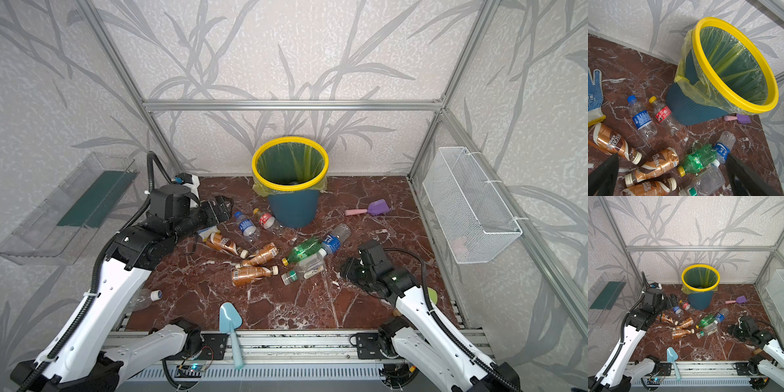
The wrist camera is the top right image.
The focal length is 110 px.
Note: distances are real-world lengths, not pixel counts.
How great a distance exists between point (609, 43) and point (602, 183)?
569mm

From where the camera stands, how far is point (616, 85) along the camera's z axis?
1.328ft

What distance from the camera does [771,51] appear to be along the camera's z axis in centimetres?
63.8

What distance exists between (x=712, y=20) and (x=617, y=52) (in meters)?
0.411

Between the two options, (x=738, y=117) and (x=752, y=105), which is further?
(x=738, y=117)

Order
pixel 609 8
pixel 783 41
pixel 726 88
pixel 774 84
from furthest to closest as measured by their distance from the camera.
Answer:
pixel 783 41, pixel 609 8, pixel 774 84, pixel 726 88

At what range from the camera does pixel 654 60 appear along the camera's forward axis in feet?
1.814

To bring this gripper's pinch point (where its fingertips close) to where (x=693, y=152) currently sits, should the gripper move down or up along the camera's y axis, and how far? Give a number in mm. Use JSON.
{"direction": "down", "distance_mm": 143}

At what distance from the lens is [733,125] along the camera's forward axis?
65.0 cm

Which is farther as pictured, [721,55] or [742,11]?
[742,11]

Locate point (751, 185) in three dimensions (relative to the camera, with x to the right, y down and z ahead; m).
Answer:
(0.038, 0.048, 0.070)

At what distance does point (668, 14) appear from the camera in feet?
1.456

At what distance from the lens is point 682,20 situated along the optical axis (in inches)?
18.52

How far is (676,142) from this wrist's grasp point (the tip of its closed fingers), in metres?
0.369

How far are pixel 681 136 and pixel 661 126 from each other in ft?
0.310

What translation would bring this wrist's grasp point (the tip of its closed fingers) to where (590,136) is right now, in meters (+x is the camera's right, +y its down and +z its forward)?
(-0.231, 0.041, 0.158)

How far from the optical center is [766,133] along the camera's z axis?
78.7cm

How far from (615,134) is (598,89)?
0.615 feet

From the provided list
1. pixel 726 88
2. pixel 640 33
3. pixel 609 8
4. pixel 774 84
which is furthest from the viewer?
pixel 640 33

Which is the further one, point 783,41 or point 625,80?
point 783,41

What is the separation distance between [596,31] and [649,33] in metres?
0.247

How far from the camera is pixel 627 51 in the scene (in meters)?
0.493

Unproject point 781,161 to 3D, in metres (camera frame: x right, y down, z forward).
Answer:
(0.543, 0.344, 0.713)

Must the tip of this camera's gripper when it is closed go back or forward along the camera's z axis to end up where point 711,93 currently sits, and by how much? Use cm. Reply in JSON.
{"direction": "forward", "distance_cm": 14.6}

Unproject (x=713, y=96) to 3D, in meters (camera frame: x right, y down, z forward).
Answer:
(0.056, -0.004, 0.241)

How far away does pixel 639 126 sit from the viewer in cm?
34.6
